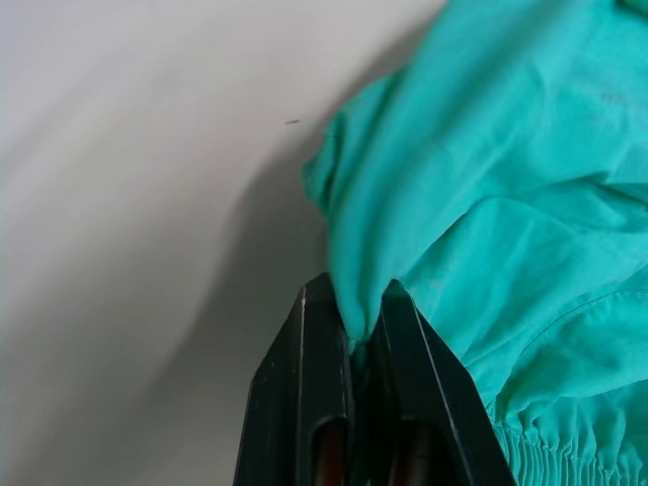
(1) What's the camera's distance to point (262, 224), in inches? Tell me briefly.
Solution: Close to 5.5 in.
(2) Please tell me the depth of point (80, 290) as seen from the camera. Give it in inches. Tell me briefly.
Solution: Maybe 4.7 in.
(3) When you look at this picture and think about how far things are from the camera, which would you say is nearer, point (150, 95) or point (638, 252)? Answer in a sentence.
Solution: Point (638, 252) is closer to the camera.
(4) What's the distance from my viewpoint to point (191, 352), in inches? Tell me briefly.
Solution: Depth: 4.6 in.
